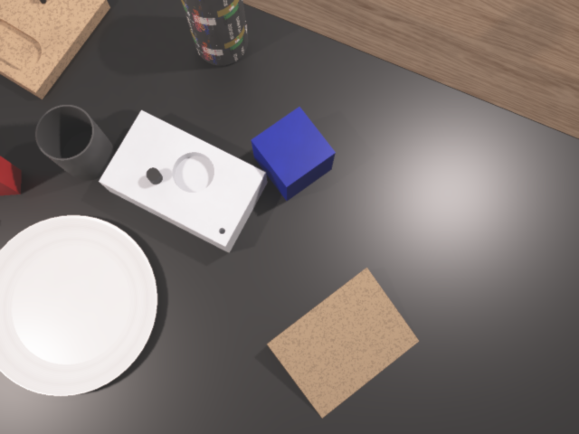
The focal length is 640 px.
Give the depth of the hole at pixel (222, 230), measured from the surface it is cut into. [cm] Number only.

1

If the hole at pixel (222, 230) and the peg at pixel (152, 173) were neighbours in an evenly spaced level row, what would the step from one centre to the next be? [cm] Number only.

8

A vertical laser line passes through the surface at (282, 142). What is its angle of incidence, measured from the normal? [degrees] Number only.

0

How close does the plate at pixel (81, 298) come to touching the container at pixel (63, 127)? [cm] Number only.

4

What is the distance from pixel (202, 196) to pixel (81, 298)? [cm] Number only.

15

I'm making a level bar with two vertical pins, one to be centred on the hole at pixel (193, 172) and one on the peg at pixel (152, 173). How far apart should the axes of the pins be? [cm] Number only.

3

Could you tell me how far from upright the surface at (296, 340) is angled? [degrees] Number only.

73

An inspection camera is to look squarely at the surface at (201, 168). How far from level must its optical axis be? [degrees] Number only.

90

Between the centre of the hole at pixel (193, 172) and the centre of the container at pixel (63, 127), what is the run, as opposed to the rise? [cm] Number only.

11

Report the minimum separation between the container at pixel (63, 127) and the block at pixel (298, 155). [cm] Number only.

13

